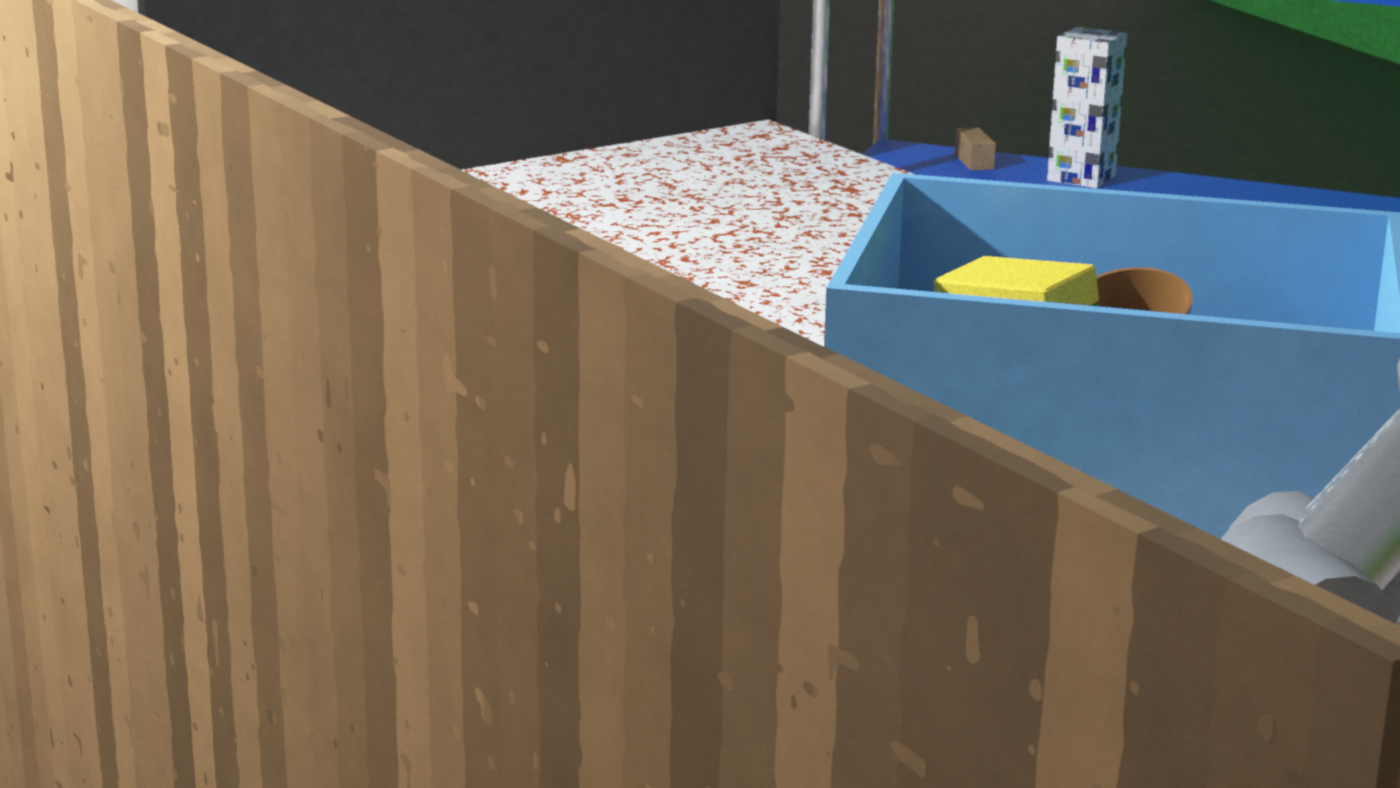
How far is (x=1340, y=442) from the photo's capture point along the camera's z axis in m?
1.590

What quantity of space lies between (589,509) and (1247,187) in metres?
2.052

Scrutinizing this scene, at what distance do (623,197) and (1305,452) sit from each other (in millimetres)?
1146

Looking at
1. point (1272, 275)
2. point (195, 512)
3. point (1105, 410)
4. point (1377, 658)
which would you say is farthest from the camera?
point (1272, 275)

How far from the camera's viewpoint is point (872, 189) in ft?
8.667

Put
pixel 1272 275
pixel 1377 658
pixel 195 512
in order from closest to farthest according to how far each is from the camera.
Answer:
pixel 1377 658, pixel 195 512, pixel 1272 275

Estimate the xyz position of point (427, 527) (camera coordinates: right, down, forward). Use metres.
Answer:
(-0.142, 0.070, 1.227)

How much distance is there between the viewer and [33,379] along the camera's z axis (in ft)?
5.740

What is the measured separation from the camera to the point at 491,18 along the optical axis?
2651 mm

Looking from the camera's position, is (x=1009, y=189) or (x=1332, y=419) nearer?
(x=1332, y=419)

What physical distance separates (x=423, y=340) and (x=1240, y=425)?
657mm

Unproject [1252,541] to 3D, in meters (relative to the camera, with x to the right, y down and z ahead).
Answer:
(0.286, 0.076, 1.219)

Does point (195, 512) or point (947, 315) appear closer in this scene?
point (195, 512)

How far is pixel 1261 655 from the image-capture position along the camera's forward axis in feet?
2.413

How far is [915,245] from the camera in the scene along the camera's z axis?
6.276 feet

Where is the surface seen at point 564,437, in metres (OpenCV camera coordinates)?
(-0.062, 0.020, 1.084)

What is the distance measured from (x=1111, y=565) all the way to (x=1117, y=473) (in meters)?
0.862

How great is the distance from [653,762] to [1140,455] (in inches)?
25.69

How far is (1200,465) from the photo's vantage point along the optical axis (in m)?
1.618

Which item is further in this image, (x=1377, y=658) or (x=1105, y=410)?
(x=1105, y=410)

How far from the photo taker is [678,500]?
3.316 ft

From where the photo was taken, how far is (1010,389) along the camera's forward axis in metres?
1.630

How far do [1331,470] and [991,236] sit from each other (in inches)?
15.66
